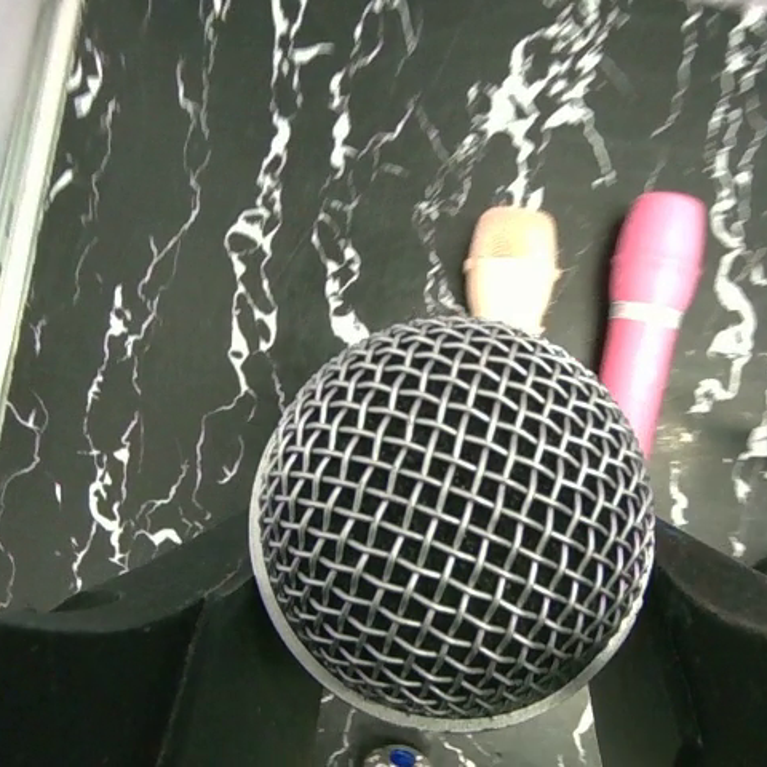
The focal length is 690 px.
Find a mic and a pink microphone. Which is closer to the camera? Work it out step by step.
Mic: pixel (451, 526), depth ≈ 8.0 cm
Pink microphone: pixel (659, 254), depth ≈ 35.8 cm
Depths: 8.0 < 35.8
Closer to the camera: mic
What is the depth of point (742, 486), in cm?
40.2
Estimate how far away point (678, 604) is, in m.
0.073
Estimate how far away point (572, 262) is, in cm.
39.7
